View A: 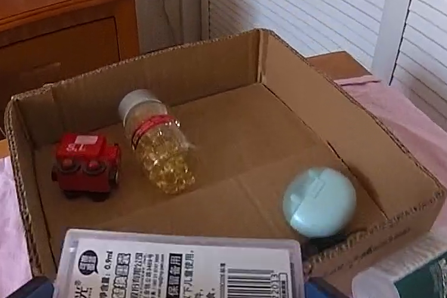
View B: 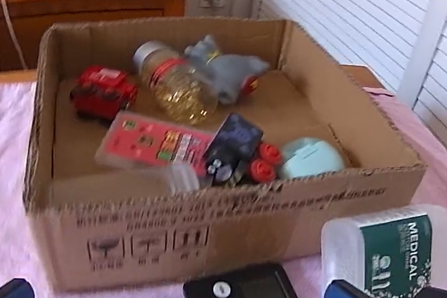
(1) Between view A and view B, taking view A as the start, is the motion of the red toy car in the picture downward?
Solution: No
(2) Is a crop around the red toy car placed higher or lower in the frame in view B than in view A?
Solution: Higher
